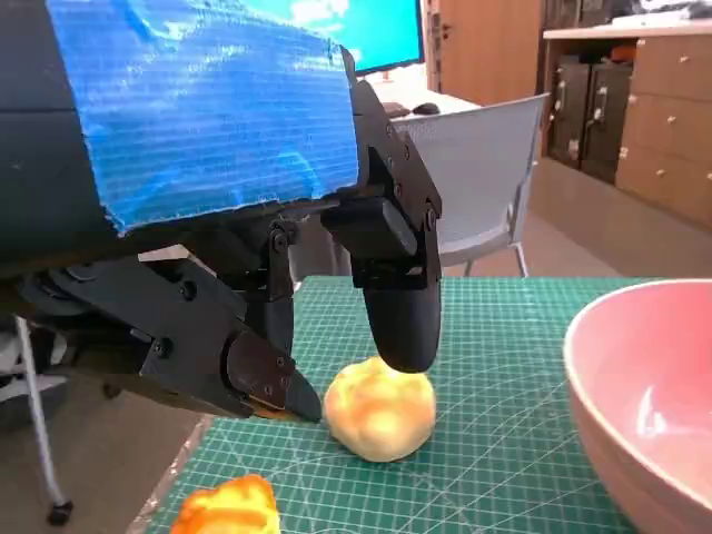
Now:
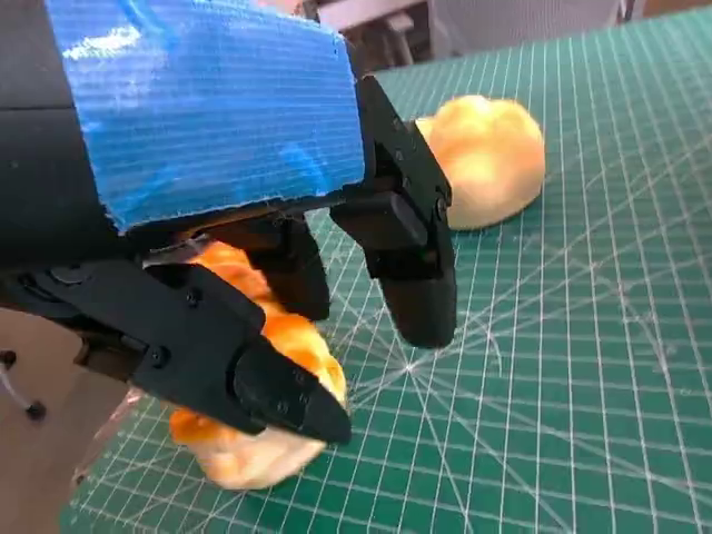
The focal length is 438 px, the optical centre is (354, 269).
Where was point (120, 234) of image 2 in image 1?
on the gripper
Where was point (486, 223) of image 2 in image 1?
[391, 459]
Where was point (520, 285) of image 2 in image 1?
[411, 520]
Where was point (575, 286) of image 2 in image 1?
[448, 525]
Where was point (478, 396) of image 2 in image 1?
out of view
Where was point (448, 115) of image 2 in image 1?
[370, 373]
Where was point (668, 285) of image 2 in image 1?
[506, 531]
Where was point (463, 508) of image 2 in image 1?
out of view
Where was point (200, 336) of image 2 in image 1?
on the gripper
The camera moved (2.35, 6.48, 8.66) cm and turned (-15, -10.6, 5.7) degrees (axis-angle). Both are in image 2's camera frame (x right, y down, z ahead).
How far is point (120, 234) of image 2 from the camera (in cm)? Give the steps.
Match in image 1: it moves with the camera, so can't triangulate
Depth ≈ 5.8 cm
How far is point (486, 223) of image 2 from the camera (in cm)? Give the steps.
Match in image 1: (391, 459)
Lens distortion: small
Without the rotation = (391, 459) rotated by (15, 10.6, -5.7) degrees = (482, 330)
Disparity in y = 330 − 223 = 107 px
Pixels from centre = 330 − 269 = 61 px
Depth = (focal length × move down − pixels from centre × move ahead) / disparity = (438 × 6.48 − 61 × 8.66) / 107 = (2838.24 − 528.26) / 107 = 2309.98 / 107 = 21.6 cm
